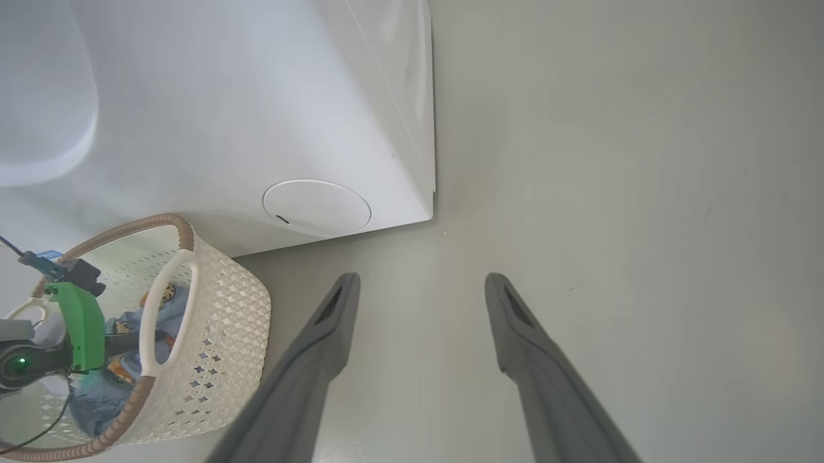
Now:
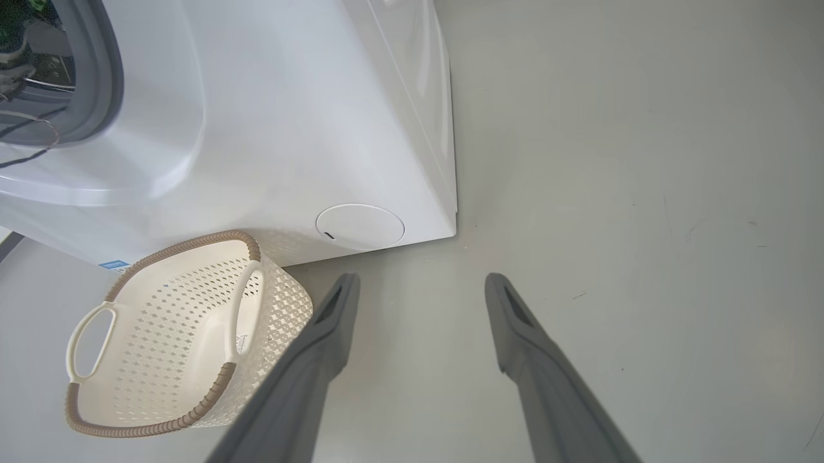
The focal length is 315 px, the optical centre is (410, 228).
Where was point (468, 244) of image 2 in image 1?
[448, 228]
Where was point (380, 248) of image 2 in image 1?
[346, 234]
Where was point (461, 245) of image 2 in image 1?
[440, 231]
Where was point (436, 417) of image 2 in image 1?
[407, 432]
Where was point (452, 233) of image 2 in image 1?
[428, 216]
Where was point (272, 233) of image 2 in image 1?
[212, 216]
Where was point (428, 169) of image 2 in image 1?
[394, 135]
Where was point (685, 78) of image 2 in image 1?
[698, 36]
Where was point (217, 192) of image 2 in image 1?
[134, 166]
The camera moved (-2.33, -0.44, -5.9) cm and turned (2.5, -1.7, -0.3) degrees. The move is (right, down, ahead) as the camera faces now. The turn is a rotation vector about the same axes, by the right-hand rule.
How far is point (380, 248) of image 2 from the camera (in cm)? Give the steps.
Match in image 1: (346, 234)
Lens distortion: small
Without the rotation = (346, 234) rotated by (-2.5, 1.7, 0.3) degrees = (356, 247)
Disparity in x = 356 - 380 = -24 px
Pixels from centre = 356 - 410 = -54 px
Depth = (focal length * move right - pixels from centre * move ahead) / disparity = (315 * (-2.33) - (-54) * (-5.9)) / (-24) = (-733.95 - 318.6) / (-24) = -1052.55 / (-24) = 43.9 cm
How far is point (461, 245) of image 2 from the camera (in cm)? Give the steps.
Match in image 1: (440, 231)
Lens distortion: small
Without the rotation = (440, 231) rotated by (-2.5, 1.7, 0.3) degrees = (449, 245)
Disparity in x = 449 - 461 = -12 px
Pixels from centre = 449 - 410 = 39 px
Depth = (focal length * move right - pixels from centre * move ahead) / disparity = (315 * (-2.33) - 39 * (-5.9)) / (-12) = (-733.95 - (-230.1)) / (-12) = -503.85 / (-12) = 42.0 cm
